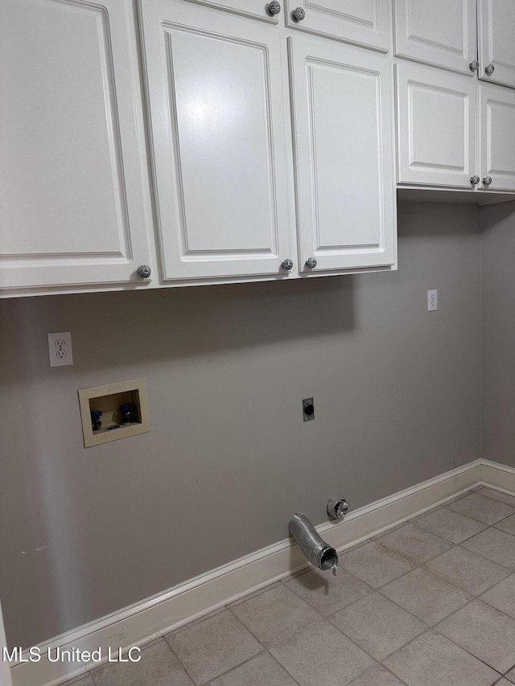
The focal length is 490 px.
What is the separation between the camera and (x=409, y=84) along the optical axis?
1.83 meters

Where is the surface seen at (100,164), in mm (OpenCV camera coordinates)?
(-409, -467, 1270)

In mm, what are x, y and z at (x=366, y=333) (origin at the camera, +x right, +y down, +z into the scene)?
(510, -45, 2271)

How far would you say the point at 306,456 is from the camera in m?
2.13

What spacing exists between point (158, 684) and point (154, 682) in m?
0.02

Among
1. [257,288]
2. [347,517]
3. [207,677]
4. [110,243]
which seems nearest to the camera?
[110,243]

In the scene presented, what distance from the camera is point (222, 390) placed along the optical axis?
1.88 m

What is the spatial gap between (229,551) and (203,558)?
11 cm

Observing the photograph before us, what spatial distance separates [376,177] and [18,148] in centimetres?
117

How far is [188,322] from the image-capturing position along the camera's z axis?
1781 mm

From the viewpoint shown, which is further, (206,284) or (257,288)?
(257,288)

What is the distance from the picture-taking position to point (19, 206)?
1.18 metres

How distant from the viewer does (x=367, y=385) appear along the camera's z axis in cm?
230

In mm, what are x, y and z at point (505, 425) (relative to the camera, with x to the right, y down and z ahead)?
(1383, 462, 2707)

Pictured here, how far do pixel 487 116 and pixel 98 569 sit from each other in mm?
2372

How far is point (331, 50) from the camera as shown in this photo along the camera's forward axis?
1609 millimetres

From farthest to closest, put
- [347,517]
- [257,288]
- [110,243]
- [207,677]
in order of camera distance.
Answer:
[347,517]
[257,288]
[207,677]
[110,243]

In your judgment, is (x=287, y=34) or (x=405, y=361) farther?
(x=405, y=361)

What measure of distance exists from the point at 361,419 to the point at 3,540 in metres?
1.52

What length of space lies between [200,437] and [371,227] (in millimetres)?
1005

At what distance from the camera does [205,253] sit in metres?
1.44

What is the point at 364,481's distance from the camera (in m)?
2.33

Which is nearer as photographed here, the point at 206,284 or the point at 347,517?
the point at 206,284
